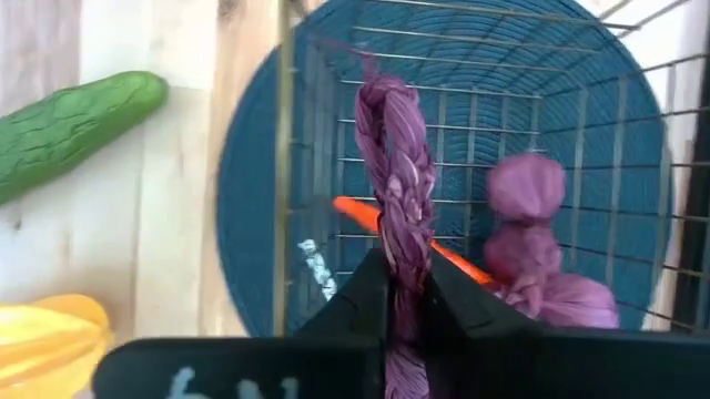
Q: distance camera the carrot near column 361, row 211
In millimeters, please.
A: 259
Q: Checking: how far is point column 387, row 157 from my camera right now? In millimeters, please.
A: 88
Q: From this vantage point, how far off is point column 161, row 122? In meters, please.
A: 0.252
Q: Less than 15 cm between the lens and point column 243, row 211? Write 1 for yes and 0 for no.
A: 0
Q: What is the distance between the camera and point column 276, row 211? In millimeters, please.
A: 256
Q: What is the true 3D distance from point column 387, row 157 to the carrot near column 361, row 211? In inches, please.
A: 6.7
